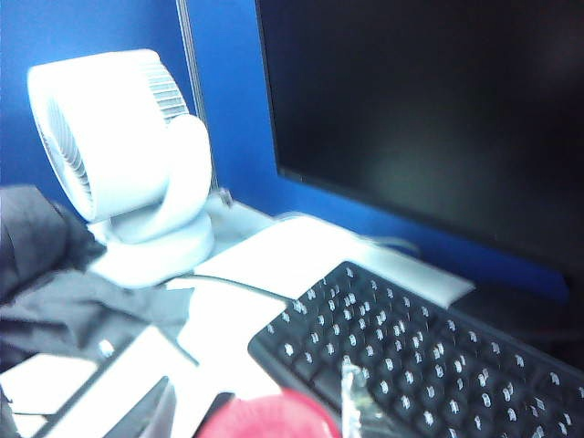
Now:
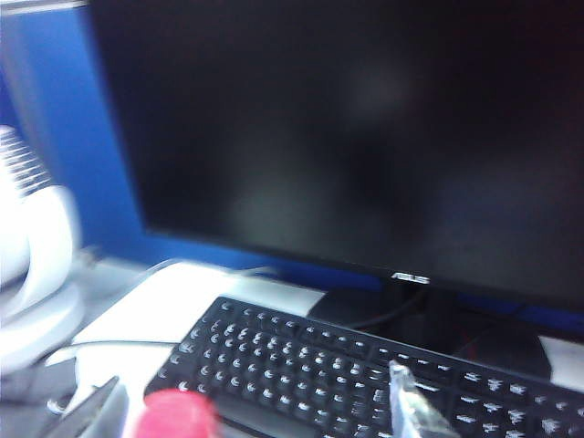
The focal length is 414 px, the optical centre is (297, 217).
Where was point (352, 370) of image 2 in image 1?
[505, 392]
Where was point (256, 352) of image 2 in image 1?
[378, 334]
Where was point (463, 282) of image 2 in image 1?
out of view
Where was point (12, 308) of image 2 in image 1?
[148, 228]
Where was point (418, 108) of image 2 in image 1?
out of view
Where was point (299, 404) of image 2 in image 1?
[425, 413]
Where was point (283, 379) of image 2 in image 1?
[408, 376]
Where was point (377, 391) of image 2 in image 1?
[538, 428]
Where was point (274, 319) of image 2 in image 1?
[406, 302]
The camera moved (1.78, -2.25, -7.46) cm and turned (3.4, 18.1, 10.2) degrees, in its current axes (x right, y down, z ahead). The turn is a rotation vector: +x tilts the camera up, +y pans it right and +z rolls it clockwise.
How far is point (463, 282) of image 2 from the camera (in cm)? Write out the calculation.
Match in image 1: out of view, so can't triangulate
Depth by eye ≈ 34.4 cm
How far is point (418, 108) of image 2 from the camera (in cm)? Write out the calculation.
Match in image 1: out of view, so can't triangulate
Depth by eye ≈ 28.8 cm
